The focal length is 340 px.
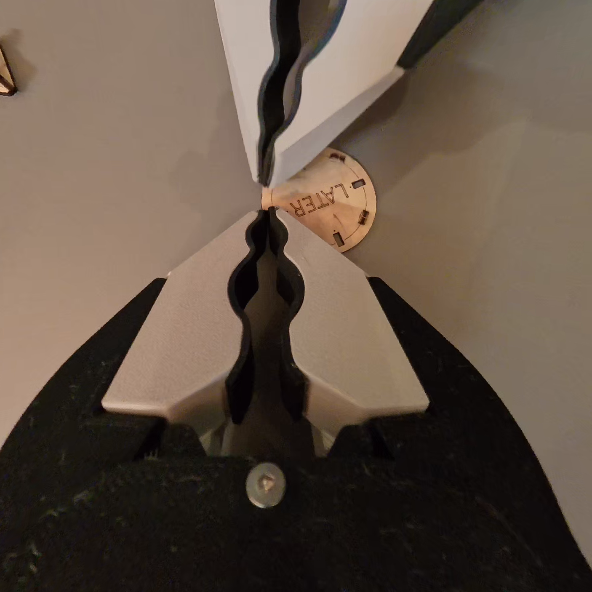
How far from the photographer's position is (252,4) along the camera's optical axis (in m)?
0.08

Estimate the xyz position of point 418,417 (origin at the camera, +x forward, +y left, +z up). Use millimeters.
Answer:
(69, -22, -22)

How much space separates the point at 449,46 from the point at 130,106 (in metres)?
0.17

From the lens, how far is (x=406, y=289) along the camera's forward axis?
157mm

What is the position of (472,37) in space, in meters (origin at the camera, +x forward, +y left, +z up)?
(0.174, -0.096, 0.142)

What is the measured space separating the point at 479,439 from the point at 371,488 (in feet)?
0.08

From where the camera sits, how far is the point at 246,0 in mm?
82

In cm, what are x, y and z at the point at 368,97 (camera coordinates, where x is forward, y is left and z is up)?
(9.0, -2.0, 5.6)

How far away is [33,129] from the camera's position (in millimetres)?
137

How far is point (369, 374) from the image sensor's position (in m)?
0.07

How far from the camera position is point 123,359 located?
0.07 m

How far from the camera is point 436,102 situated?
0.17m

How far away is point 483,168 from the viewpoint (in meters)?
0.17

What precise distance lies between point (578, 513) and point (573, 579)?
5.51 inches

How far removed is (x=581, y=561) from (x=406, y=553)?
25 mm

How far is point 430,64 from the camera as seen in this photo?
0.557 ft

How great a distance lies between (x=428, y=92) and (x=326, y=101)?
107 mm
